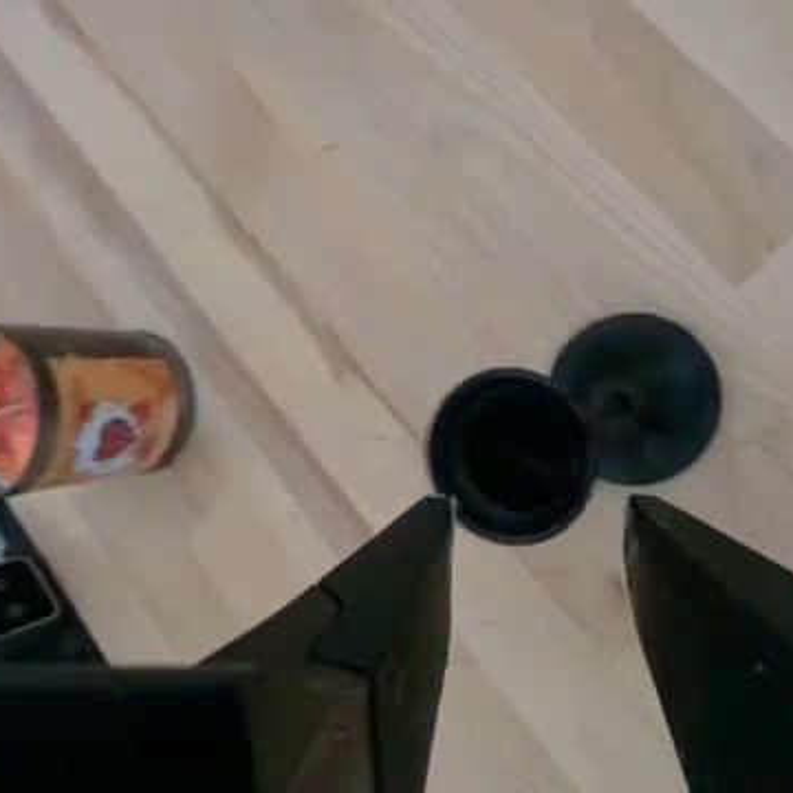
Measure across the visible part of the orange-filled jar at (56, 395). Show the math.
Real size ≈ 6.9 cm
Opposite edges: (56, 329), (56, 485)
Size in pixels = 485 - 329 = 156 px
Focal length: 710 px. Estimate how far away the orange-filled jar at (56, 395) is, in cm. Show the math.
Depth = focal length · real size / size in pixels = 710 · 6.9 / 156 = 31.4 cm
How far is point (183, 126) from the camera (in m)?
0.366
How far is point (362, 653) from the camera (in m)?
0.061
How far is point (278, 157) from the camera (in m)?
0.346
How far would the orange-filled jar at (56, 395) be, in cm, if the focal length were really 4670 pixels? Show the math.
Depth = focal length · real size / size in pixels = 4670 · 6.9 / 156 = 206.6 cm
